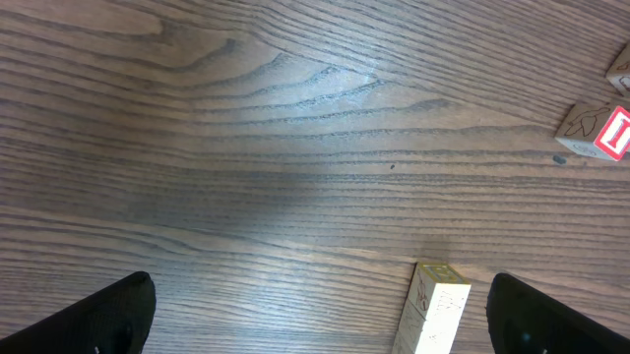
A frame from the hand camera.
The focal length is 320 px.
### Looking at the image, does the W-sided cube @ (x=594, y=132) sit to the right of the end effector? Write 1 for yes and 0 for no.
1

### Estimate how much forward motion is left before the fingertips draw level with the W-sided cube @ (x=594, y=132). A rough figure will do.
14cm

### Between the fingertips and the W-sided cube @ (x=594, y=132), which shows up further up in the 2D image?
the W-sided cube @ (x=594, y=132)

